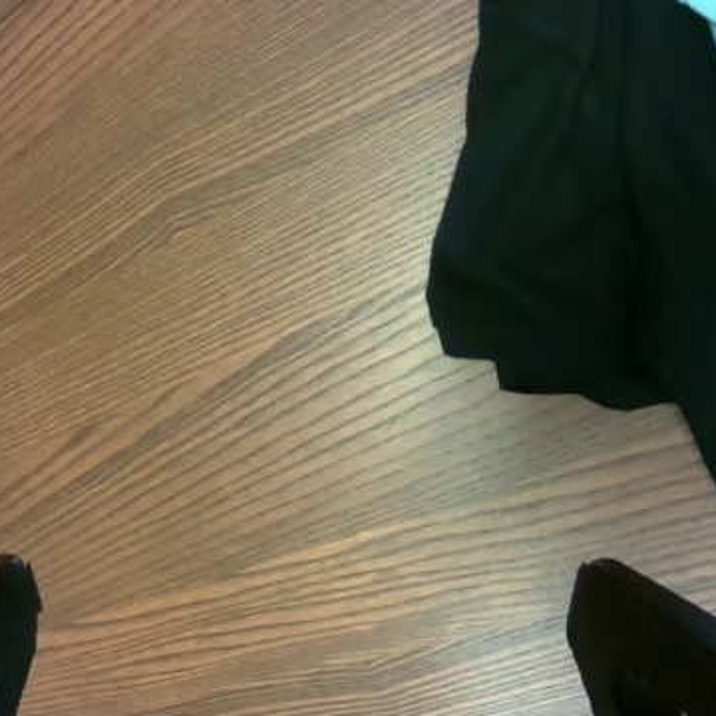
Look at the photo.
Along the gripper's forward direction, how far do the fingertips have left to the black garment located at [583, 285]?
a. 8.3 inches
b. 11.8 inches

a

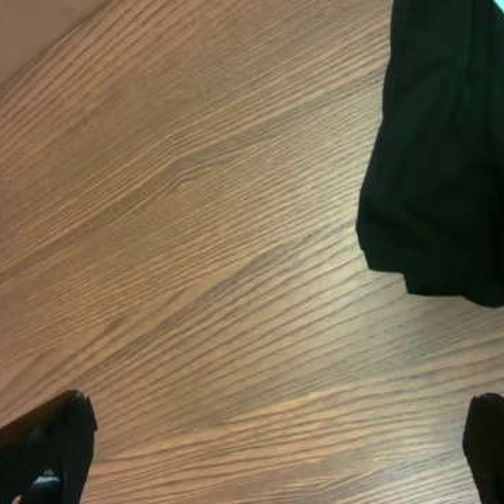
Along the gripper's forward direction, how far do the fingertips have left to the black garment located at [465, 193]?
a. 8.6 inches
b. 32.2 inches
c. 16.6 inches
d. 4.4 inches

a

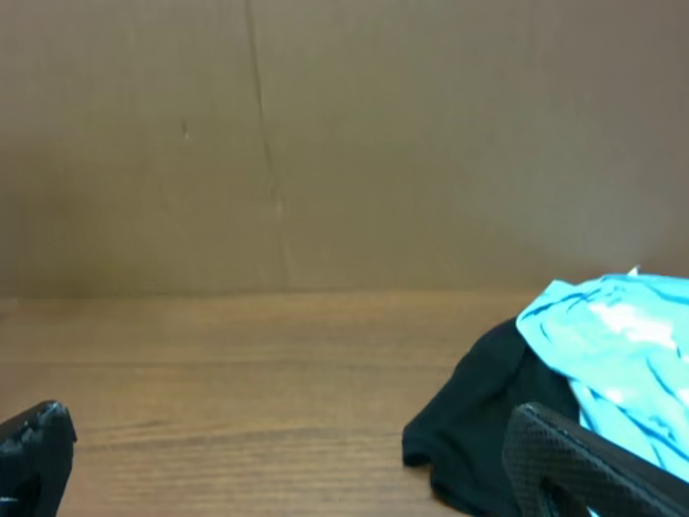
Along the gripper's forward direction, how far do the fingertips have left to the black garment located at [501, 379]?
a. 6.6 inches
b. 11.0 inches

b

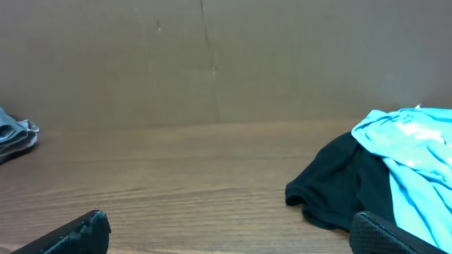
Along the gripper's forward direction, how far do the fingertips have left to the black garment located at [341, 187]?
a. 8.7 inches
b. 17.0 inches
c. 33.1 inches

a

